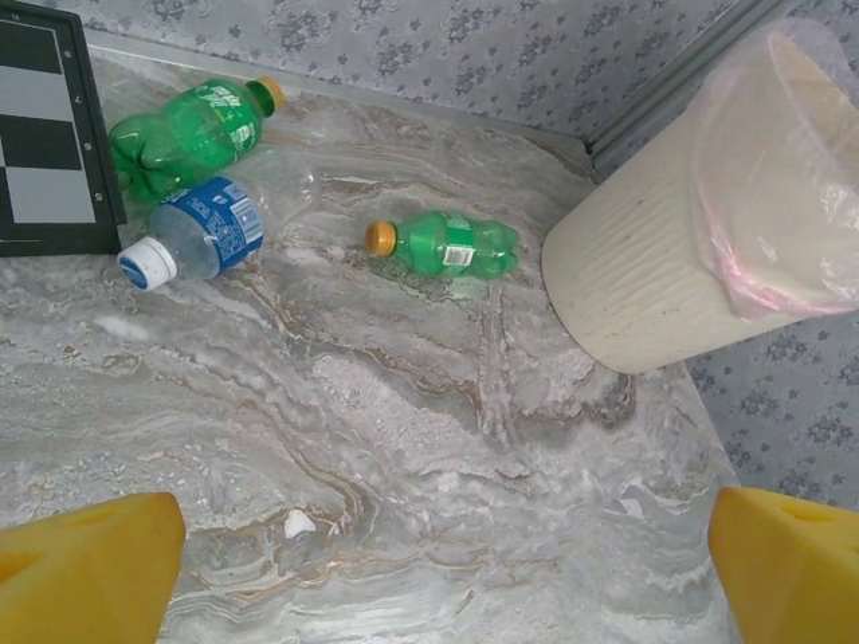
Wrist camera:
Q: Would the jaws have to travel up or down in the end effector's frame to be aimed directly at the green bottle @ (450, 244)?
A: down
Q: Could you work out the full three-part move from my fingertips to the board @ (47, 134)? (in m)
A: 0.258 to the left / 0.036 up / 0.287 forward
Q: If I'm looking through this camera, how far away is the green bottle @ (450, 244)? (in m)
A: 0.484
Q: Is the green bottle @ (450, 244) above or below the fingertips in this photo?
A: above
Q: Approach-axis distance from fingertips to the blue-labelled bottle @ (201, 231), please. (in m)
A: 0.271
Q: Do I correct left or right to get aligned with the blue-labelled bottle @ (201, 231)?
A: left
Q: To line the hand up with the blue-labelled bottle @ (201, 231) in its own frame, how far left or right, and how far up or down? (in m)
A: 0.161 to the left / 0.024 down
